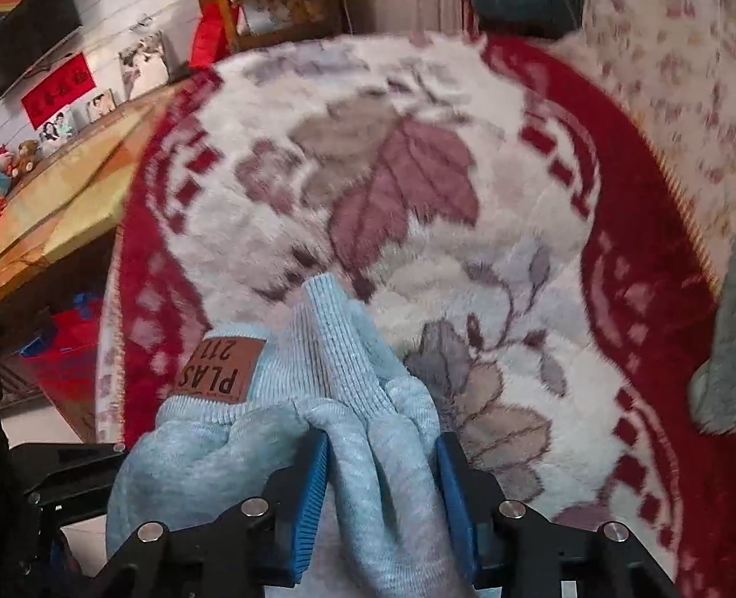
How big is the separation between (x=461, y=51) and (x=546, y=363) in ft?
1.138

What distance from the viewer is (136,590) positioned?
3.7 centimetres

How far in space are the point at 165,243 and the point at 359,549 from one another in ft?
0.814

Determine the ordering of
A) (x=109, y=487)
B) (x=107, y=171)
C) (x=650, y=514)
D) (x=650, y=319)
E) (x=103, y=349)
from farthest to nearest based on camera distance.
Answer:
1. (x=107, y=171)
2. (x=103, y=349)
3. (x=650, y=319)
4. (x=650, y=514)
5. (x=109, y=487)

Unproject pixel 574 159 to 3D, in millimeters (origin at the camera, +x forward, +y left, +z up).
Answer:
(240, -165, 120)

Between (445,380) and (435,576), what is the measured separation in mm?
151

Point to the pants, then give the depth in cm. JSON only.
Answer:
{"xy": [373, 441], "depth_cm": 10.4}

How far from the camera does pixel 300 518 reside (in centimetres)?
6.6

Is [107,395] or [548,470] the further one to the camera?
[107,395]

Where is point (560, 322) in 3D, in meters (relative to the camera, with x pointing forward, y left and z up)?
(0.236, -0.142, -0.014)

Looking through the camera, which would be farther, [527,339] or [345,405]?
[527,339]

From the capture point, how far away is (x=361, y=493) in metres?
0.091

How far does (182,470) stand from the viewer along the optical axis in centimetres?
9.0

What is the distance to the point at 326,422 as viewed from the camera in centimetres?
10.5

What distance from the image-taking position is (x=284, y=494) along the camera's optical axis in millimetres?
73

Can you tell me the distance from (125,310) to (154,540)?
0.247m

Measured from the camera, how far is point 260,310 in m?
0.246

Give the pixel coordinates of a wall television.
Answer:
[26,35]

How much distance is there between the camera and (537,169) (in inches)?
9.39
